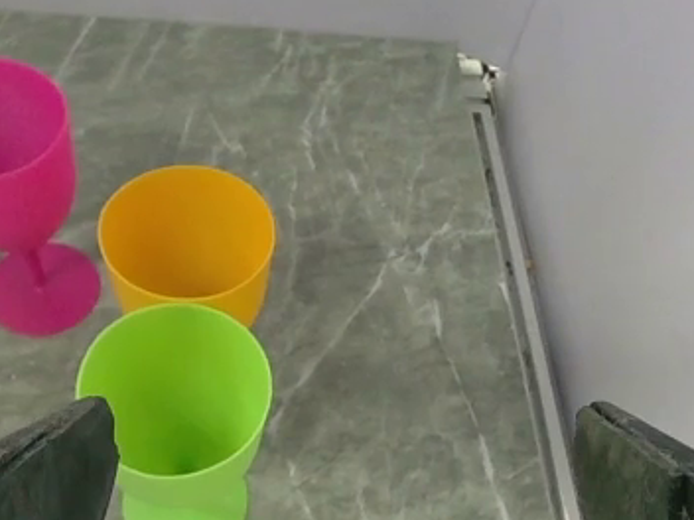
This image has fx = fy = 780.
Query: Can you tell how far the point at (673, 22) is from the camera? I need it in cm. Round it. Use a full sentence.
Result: The estimated depth of the point at (673, 22) from the camera is 46 centimeters.
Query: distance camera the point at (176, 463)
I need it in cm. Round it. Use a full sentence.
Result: The camera is separated from the point at (176, 463) by 43 centimeters.
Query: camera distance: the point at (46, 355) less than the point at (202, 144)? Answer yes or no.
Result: Yes.
